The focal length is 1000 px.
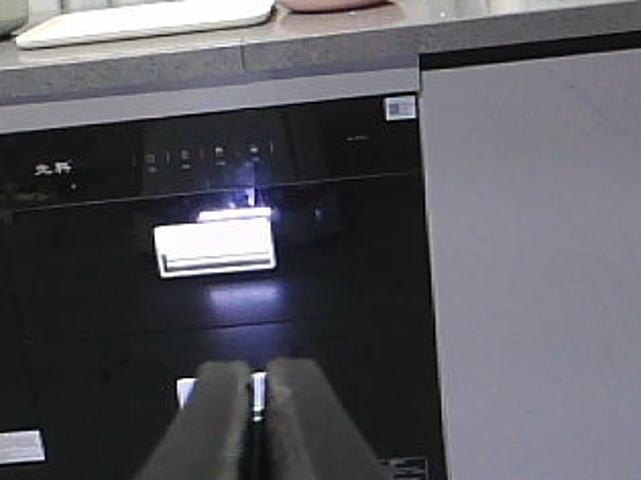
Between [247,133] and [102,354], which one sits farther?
[102,354]

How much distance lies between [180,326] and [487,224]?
0.449 metres

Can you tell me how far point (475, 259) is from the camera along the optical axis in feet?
4.621

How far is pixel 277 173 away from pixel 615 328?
0.519m

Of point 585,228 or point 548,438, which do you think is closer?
point 585,228

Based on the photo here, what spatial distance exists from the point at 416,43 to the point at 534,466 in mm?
662

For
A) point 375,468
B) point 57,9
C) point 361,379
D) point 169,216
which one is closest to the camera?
point 375,468

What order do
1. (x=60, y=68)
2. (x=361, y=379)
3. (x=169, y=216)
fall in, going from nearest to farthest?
1. (x=60, y=68)
2. (x=169, y=216)
3. (x=361, y=379)

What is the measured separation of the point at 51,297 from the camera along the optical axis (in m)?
1.406

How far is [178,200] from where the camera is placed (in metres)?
1.379

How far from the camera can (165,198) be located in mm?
1377

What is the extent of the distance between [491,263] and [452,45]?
0.312 meters

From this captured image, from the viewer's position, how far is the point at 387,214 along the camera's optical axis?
1387 millimetres

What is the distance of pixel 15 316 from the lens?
1.412 meters

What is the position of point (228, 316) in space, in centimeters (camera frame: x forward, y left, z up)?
(144.3, 13.1, -11.0)

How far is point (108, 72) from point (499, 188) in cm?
54.2

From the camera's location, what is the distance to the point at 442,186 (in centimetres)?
136.9

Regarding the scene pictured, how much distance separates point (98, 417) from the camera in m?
1.476

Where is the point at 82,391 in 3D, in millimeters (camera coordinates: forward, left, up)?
(1458, 345, -220)

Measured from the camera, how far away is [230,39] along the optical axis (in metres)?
1.331

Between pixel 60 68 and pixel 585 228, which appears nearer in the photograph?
pixel 60 68

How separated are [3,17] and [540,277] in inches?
35.23

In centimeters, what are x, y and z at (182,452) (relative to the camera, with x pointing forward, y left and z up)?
(9.8, 1.3, -2.0)
